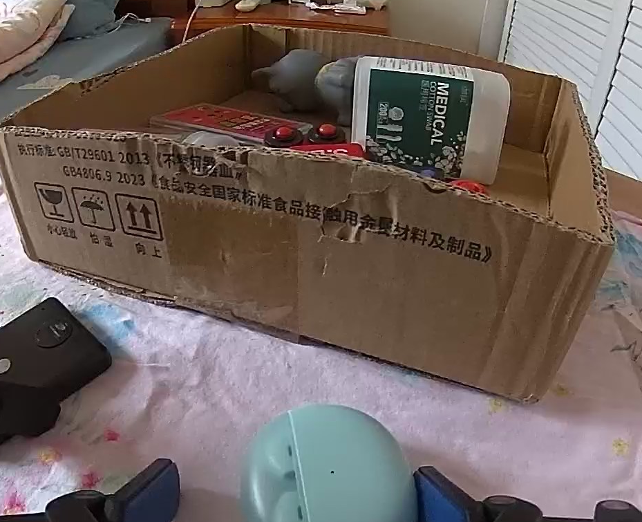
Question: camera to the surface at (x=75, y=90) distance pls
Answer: 24.0 cm

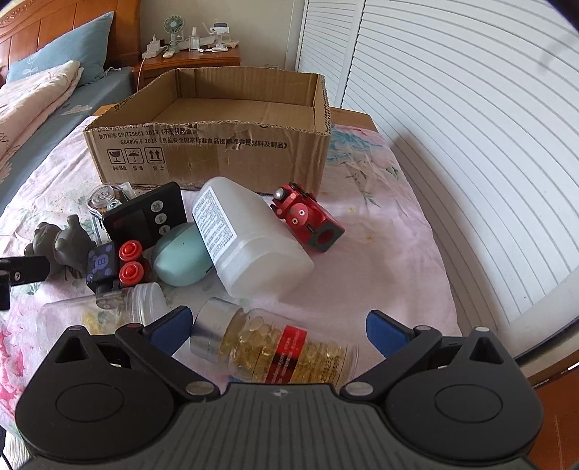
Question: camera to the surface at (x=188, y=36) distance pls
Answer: 99.6 cm

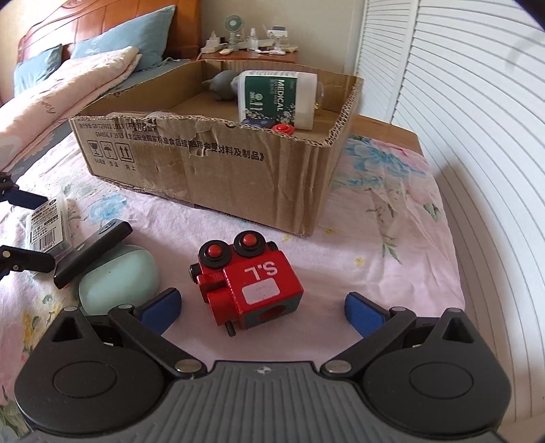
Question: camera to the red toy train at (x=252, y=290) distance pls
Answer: 12.7 cm

